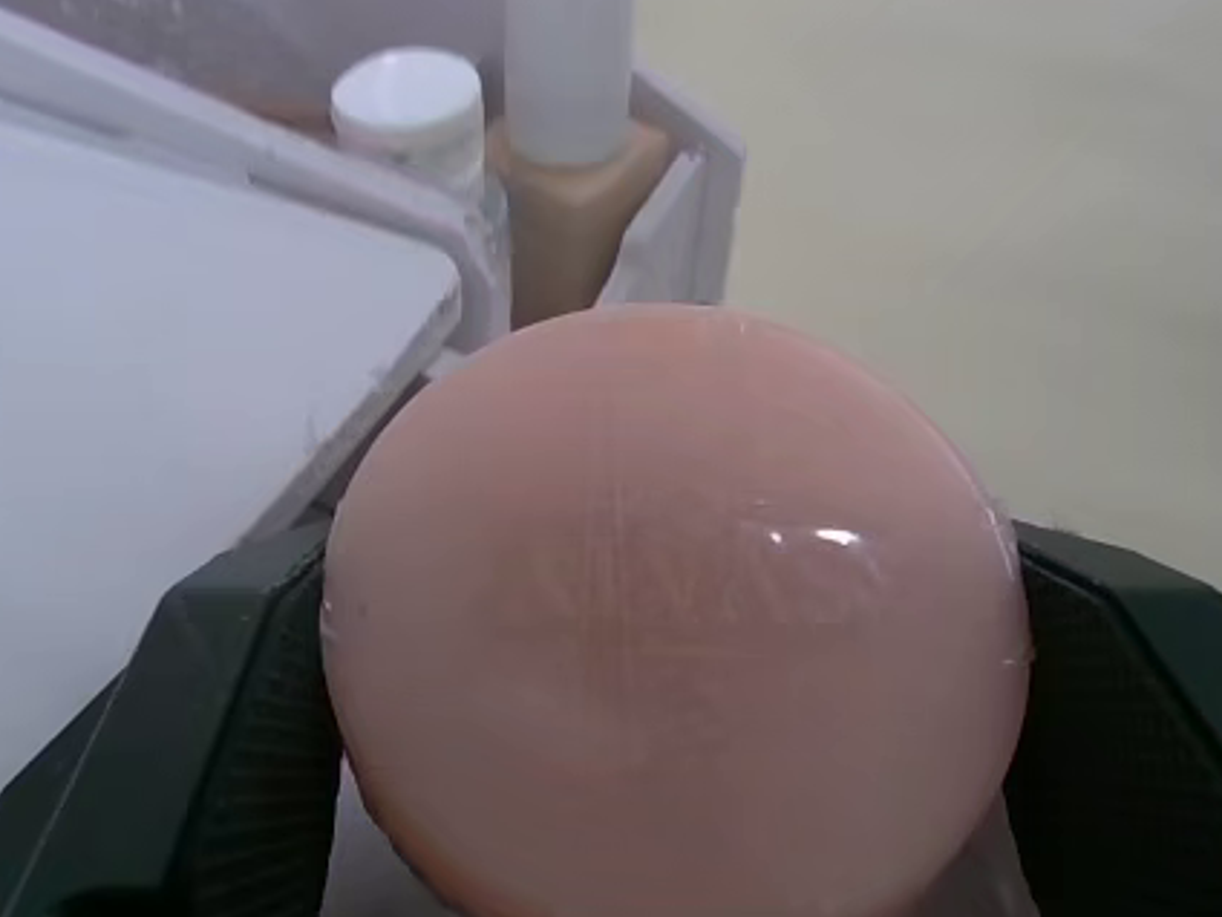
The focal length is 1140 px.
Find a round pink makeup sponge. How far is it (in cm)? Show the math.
Location: (681, 638)
Endpoints: (384, 432), (953, 855)
Size in the image = √((953 − 384)² + (855 − 432)²) = 709 px
Real size ≈ 5.4 cm
Depth = focal length × real size / size in the image = 1140 × 5.4 / 709 = 8.7 cm
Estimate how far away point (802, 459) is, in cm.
8.9
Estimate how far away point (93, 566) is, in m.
0.103
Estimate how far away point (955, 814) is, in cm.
7.9
